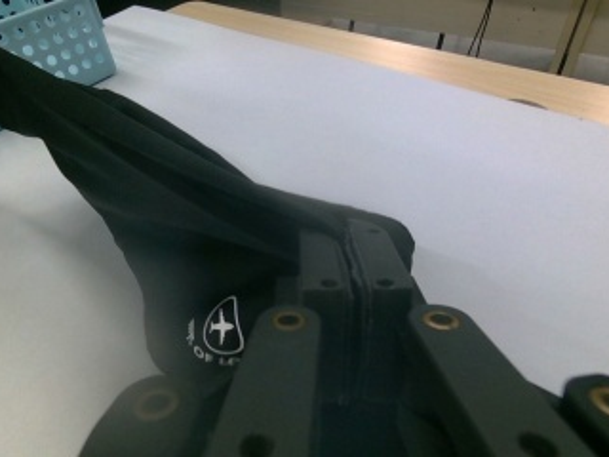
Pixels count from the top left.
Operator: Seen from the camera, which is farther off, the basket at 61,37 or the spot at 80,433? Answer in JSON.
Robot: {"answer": "basket at 61,37"}
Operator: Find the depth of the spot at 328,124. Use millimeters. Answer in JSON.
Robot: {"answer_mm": 339}
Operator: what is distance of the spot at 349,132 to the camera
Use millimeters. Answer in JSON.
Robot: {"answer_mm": 328}
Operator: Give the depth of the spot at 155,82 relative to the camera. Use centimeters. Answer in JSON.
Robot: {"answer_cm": 41.9}
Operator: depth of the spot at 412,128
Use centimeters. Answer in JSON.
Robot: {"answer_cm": 32.5}
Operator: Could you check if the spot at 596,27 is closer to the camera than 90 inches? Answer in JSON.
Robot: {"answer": true}
